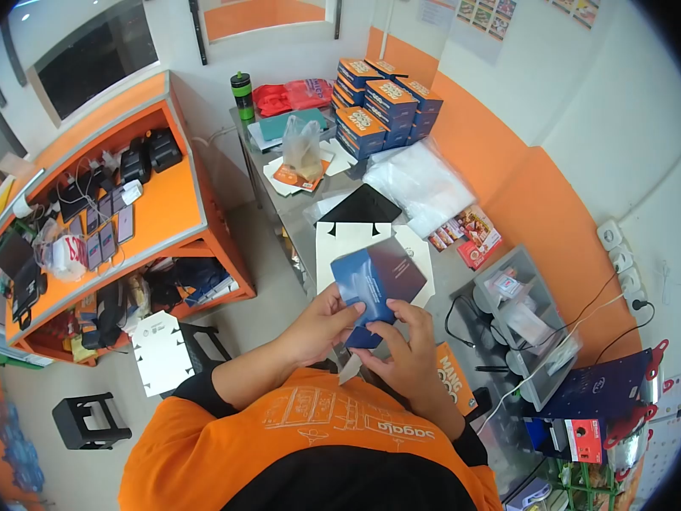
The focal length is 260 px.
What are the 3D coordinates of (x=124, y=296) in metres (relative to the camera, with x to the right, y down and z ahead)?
(-1.114, 0.212, 0.996)

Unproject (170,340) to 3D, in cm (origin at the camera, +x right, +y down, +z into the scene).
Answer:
(-71.8, 36.3, 89.5)

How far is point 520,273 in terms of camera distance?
74.3 centimetres

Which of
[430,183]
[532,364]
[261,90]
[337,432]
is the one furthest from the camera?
[261,90]

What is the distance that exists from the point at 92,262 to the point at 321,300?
3.058ft

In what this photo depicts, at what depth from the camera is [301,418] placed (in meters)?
0.243

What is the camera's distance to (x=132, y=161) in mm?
741

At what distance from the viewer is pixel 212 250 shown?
894mm

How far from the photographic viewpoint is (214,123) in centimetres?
113.8

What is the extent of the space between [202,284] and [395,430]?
1.268 m

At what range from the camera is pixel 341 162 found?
92.9 cm

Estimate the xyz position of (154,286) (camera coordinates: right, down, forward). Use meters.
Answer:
(-1.092, 0.179, 1.242)

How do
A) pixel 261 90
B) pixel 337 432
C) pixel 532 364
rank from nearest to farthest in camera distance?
pixel 337 432 → pixel 532 364 → pixel 261 90

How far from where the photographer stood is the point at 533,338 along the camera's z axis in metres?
0.601

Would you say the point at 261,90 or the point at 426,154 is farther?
the point at 261,90

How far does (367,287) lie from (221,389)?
9.99 inches

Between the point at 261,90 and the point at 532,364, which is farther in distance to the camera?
the point at 261,90

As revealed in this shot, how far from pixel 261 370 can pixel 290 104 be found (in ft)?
3.543

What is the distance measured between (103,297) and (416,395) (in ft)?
4.565

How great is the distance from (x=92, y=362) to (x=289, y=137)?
1.846m

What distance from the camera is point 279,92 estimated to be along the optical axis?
0.995m

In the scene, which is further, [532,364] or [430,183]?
[430,183]

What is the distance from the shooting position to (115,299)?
2.916 feet
